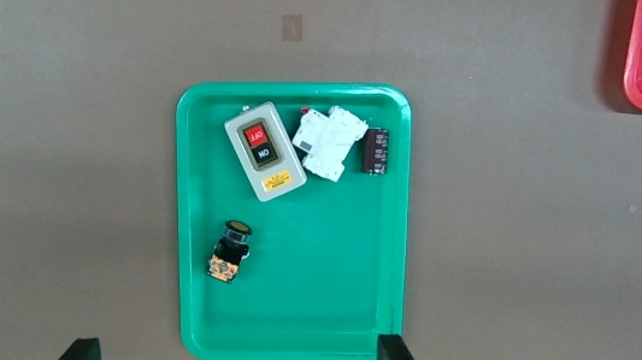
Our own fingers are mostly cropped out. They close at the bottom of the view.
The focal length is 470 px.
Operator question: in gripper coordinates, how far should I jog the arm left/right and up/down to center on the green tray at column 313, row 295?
2.4 in right and 5.1 in down

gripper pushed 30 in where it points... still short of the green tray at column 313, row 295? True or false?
false

